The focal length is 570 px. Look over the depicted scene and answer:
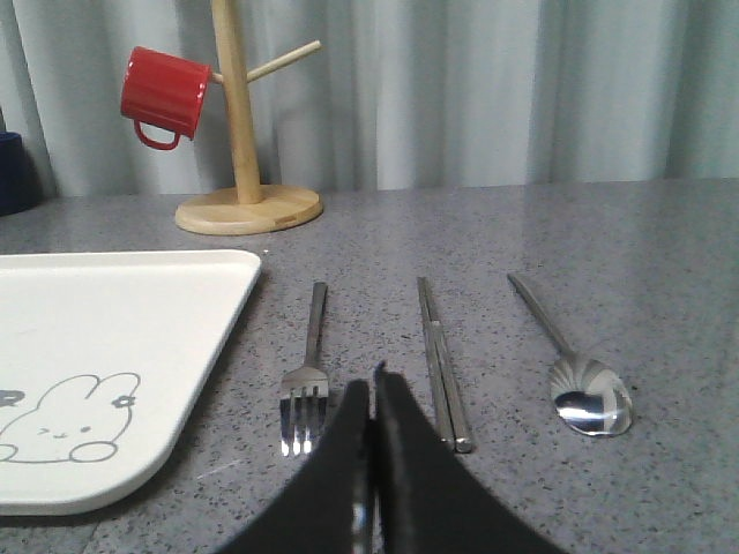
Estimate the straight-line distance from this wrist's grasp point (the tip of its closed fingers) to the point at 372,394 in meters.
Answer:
0.143

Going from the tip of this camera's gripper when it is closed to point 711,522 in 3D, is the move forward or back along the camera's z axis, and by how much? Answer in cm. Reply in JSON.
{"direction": "forward", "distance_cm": 9.4}

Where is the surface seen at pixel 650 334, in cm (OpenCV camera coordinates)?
(16.8, 4.2, 33.8)

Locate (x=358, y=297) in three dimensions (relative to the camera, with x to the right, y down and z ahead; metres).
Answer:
(-0.005, 0.024, 0.400)

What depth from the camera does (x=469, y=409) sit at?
0.278m

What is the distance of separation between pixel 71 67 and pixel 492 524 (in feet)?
2.332

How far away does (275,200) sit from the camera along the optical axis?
23.65 inches

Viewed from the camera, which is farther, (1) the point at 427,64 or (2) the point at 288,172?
(2) the point at 288,172

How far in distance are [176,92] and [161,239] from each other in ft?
0.436

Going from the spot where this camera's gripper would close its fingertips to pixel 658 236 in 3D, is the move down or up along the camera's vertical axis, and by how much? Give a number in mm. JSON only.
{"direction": "up", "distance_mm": 56}

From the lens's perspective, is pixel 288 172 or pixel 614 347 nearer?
pixel 614 347

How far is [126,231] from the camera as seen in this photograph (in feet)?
1.826

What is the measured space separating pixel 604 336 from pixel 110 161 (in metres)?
0.591

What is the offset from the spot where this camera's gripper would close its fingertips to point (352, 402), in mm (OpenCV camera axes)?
(-5, -8, -16)

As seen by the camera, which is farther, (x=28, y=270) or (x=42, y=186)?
(x=42, y=186)

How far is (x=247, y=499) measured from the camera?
0.230 meters

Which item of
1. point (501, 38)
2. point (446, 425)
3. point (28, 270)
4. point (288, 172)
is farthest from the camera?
point (288, 172)

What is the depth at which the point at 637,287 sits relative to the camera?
397 millimetres

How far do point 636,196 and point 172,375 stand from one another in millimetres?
506

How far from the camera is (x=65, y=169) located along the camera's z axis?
67.8cm

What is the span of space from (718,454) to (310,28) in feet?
1.758

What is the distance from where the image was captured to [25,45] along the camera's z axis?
62.5 cm

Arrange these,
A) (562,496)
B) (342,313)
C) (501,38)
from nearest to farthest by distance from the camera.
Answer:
(562,496), (342,313), (501,38)

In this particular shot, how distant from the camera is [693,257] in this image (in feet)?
1.457

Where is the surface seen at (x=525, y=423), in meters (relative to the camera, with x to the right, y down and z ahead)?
(0.075, 0.075, 0.267)

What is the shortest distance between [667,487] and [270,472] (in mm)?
161

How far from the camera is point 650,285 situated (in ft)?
1.314
